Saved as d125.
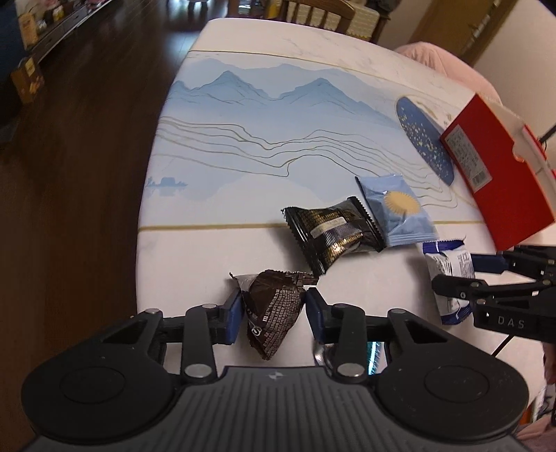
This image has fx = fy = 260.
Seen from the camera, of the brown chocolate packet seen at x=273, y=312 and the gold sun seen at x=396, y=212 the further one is the gold sun.
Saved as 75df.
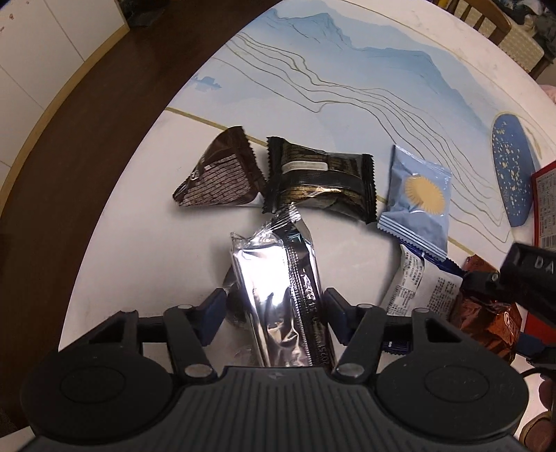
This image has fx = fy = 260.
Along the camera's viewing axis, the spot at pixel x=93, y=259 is 7 inches out.
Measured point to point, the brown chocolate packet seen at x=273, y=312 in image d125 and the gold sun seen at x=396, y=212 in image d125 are 6 inches apart.
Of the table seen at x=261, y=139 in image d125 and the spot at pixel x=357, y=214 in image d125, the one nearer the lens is the spot at pixel x=357, y=214 in image d125.
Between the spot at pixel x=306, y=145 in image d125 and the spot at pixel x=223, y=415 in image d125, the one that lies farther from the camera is the spot at pixel x=306, y=145 in image d125.
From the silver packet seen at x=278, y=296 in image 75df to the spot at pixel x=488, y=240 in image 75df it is 8 inches.
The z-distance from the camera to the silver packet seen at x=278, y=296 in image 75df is 5 inches.
